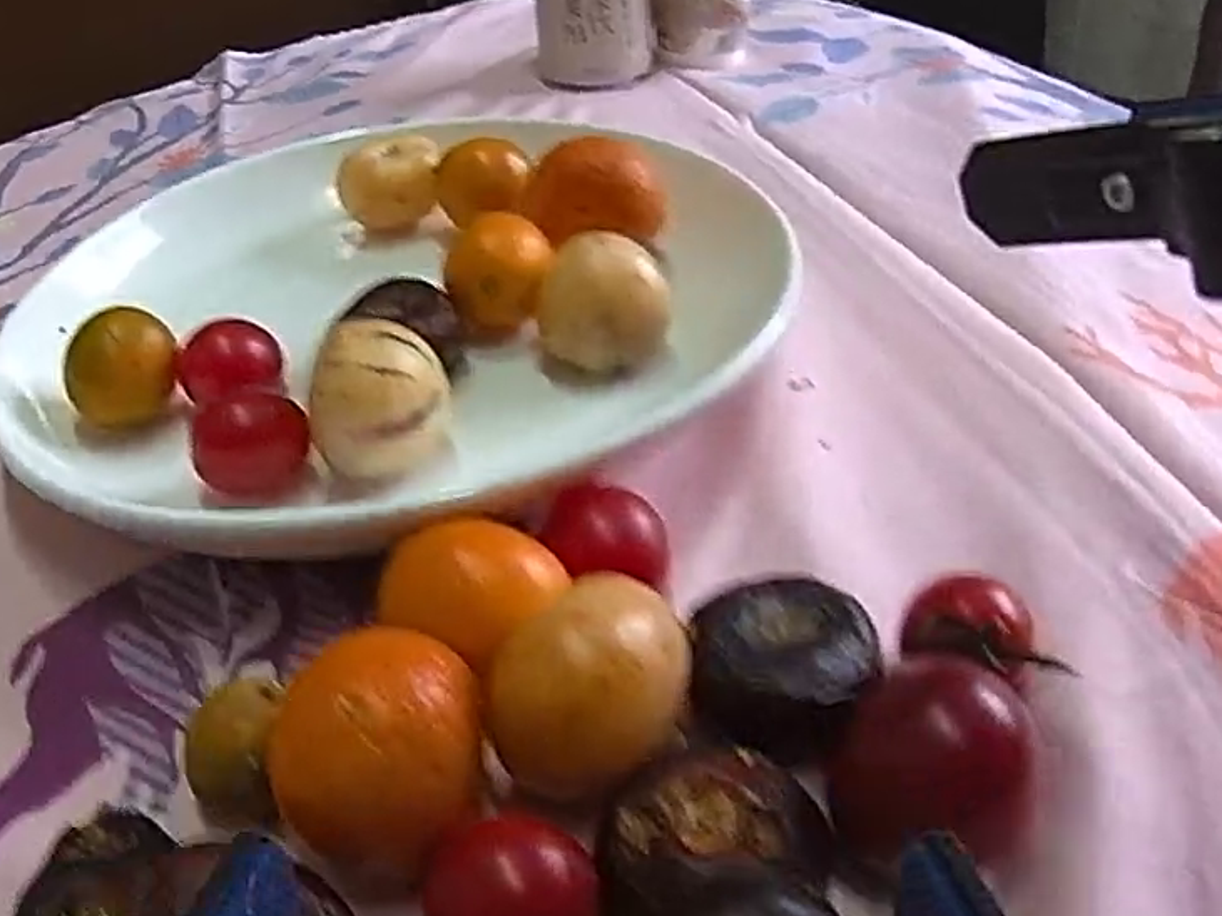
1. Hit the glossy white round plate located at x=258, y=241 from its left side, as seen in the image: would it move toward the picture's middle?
yes
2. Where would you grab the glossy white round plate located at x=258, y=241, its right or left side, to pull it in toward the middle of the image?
right
